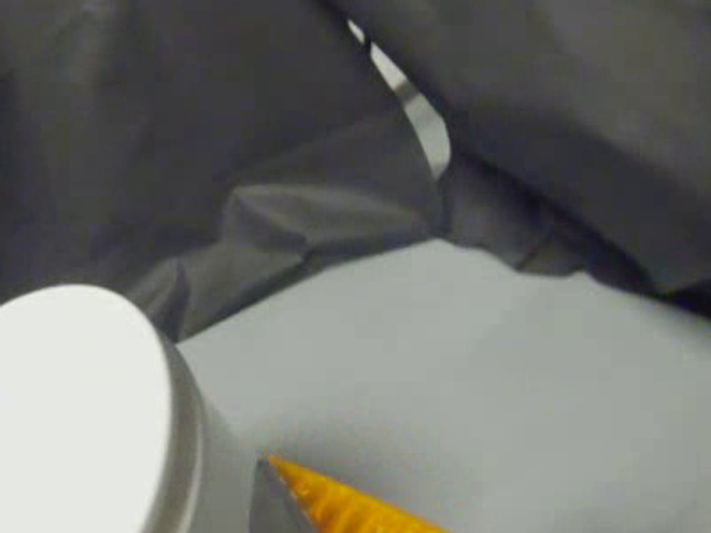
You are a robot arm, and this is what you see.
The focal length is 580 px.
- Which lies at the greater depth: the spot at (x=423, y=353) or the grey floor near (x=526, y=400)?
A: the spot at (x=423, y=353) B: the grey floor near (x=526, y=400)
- A
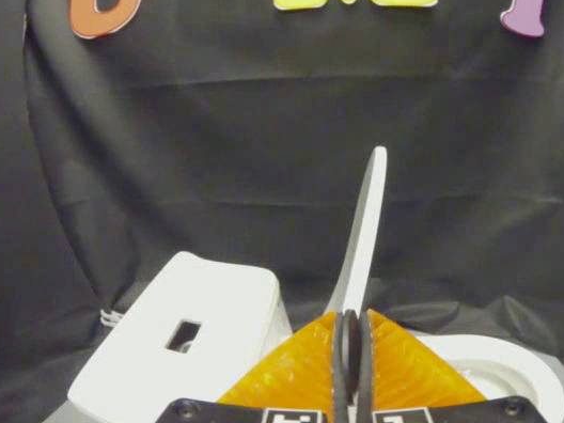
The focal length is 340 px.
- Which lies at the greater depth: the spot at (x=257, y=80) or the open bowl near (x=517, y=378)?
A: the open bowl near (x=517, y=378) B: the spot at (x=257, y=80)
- B
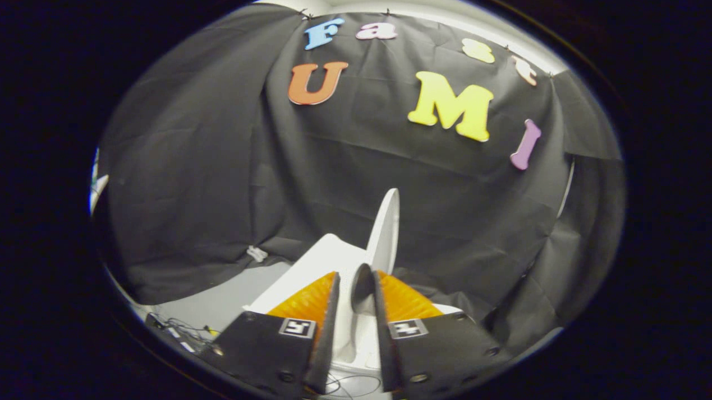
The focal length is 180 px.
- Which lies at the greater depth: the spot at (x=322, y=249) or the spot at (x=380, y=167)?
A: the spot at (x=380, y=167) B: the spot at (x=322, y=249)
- A
